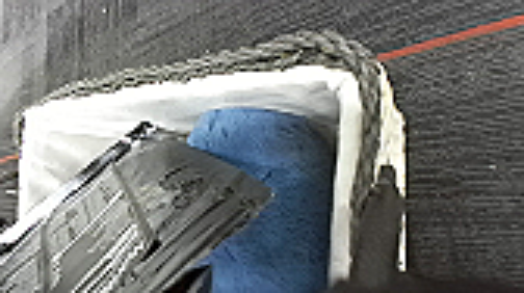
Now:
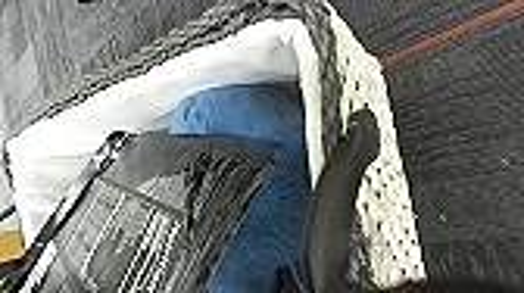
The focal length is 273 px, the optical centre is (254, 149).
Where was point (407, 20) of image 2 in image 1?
[422, 85]
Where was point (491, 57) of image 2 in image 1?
[489, 135]
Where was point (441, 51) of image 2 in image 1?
[447, 119]
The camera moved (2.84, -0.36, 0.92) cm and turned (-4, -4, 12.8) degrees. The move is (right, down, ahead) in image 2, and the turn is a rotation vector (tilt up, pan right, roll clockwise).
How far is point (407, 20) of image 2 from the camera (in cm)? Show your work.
Match in image 1: (422, 85)
Lens distortion: small
Corrected for the turn = (422, 85) rotated by (4, 4, -12.8) degrees = (432, 20)
Parallax in x = 432 - 407 = 25 px
Pixels from centre = 432 - 254 = 178 px
Depth = (focal length * move right - pixels from centre * move ahead) / parallax = (273 * 2.84 - 178 * 0.92) / 25 = (775.32 - 163.76) / 25 = 611.56 / 25 = 24.5 cm
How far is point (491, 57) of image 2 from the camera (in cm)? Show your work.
Match in image 1: (489, 135)
Lens distortion: small
Corrected for the turn = (489, 135) rotated by (4, 4, -12.8) degrees = (516, 56)
Parallax in x = 516 - 491 = 25 px
Pixels from centre = 516 - 254 = 262 px
Depth = (focal length * move right - pixels from centre * move ahead) / parallax = (273 * 2.84 - 262 * 0.92) / 25 = (775.32 - 241.04) / 25 = 534.28 / 25 = 21.4 cm
